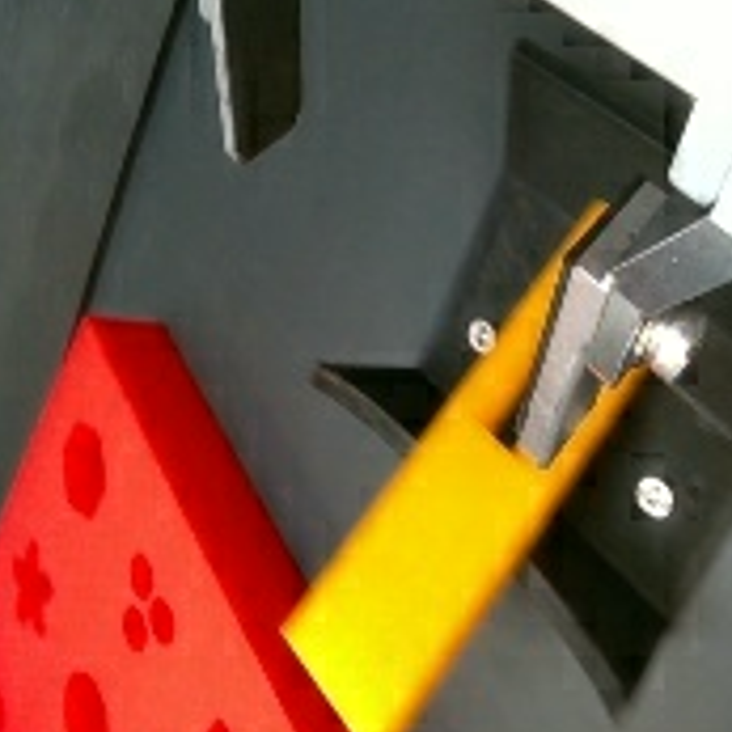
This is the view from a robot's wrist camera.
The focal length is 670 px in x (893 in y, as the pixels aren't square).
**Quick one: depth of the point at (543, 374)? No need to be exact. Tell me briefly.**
About 12 cm from the camera.

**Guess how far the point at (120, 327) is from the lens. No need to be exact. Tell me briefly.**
34 cm or so.

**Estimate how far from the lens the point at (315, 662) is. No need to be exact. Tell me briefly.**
Somewhere near 18 cm.

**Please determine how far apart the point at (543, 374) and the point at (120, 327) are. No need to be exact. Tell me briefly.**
27 cm or so.

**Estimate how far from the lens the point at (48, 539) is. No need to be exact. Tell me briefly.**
35 cm, roughly.

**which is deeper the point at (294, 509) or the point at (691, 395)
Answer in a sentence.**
The point at (294, 509), it's more distant.

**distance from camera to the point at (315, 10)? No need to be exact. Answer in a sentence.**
It's about 32 cm away.

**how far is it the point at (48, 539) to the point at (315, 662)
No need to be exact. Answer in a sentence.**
I'd say 22 cm.

